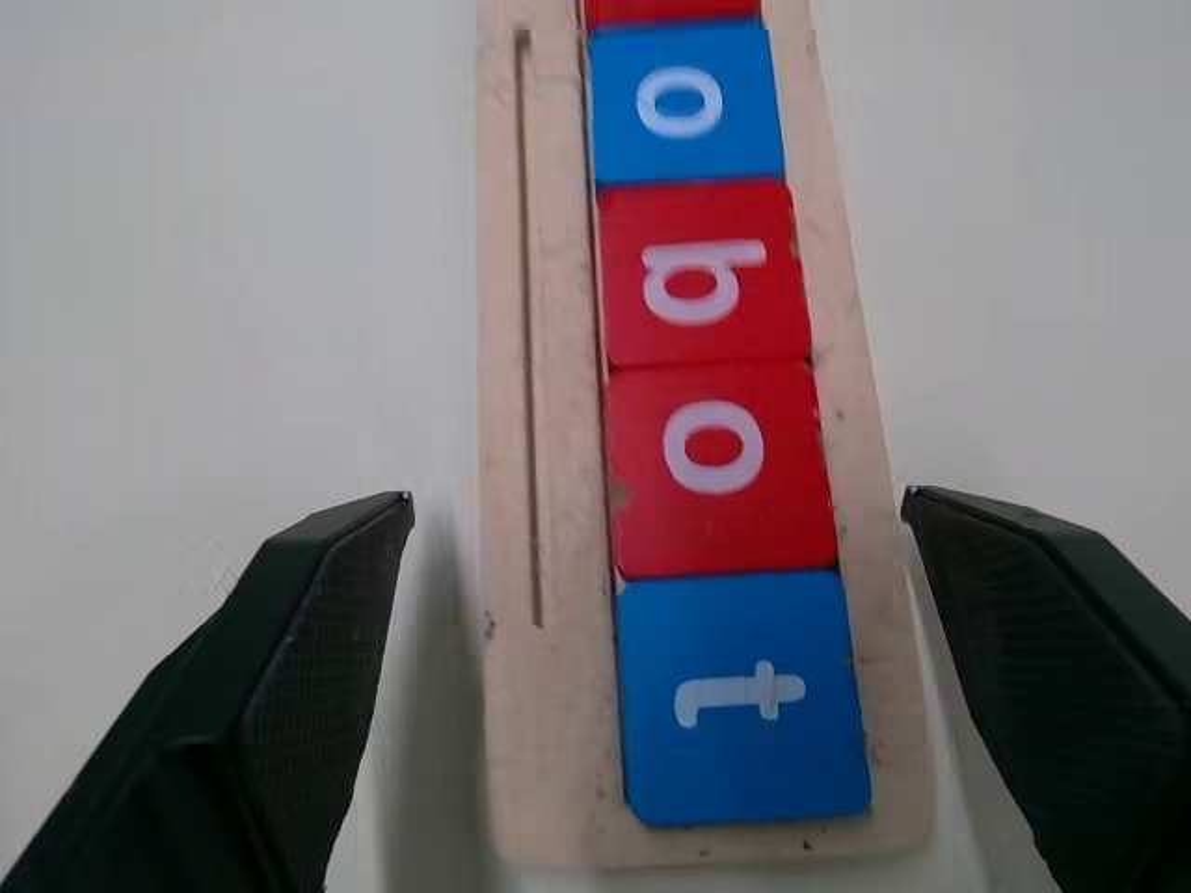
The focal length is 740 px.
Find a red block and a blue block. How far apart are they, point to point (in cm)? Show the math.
Red block: at (721, 492), depth ≈ 9.9 cm
Blue block: at (758, 743), depth ≈ 9.0 cm
Gap in the image plane ≈ 3.0 cm
Depth gap = 9.9 - 9.0 = 0.9 cm
Distance = √(gap in the image plane² + depth gap²) = √(3.0² + 0.9²) = 3.1 cm
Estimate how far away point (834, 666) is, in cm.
9.2
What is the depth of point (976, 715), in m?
0.083
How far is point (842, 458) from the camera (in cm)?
10.5
